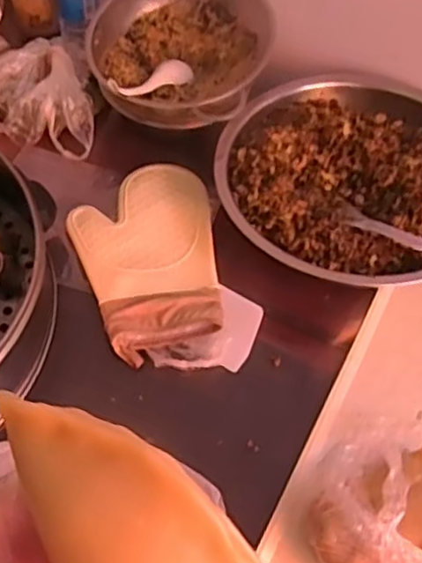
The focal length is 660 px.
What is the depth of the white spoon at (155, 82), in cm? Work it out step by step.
Edges: (110, 89), (191, 68)
Actual span parallel to the image plane ≈ 11.2 cm
Apparent span = √((191 − 110)² + (89 − 68)²) = 84 px
Distance = focal length × actual span / apparent span = 660 × 11.2 / 84 = 88.0 cm
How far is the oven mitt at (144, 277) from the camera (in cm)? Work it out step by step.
Edges: (125, 177), (188, 340)
Actual span parallel to the image plane ≈ 22.2 cm
Apparent span = √((188 − 125)² + (340 − 177)²) = 175 px
Distance = focal length × actual span / apparent span = 660 × 22.2 / 175 = 83.7 cm
